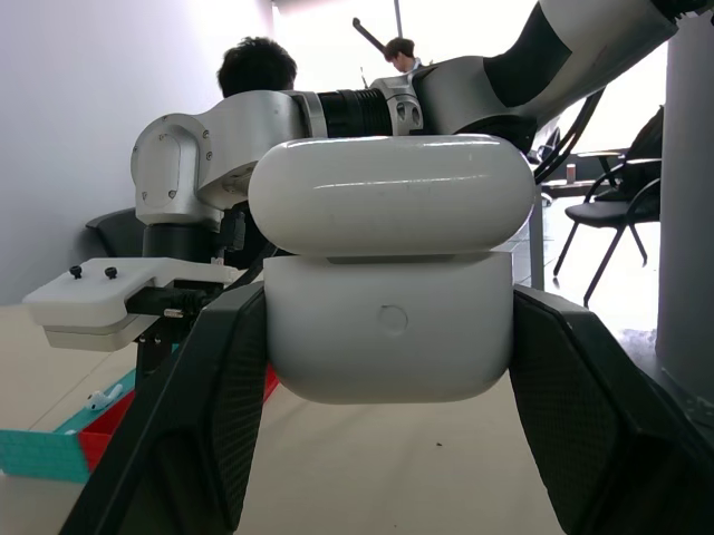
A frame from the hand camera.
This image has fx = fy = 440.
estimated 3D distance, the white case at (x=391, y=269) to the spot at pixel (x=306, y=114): 8 inches.
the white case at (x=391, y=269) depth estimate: 3 inches.
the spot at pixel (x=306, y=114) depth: 11 inches.
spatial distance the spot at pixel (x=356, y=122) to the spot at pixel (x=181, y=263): 5 inches.
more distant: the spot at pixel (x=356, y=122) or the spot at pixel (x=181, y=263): The spot at pixel (x=356, y=122).
